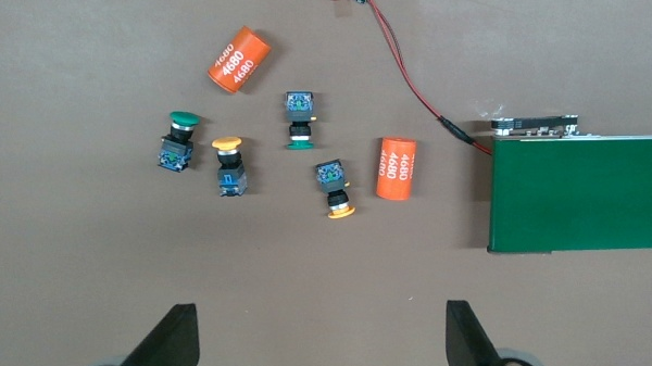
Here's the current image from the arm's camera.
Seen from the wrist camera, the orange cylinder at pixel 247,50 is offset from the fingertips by five inches to the left.
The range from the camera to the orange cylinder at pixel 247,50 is twenty-one inches.
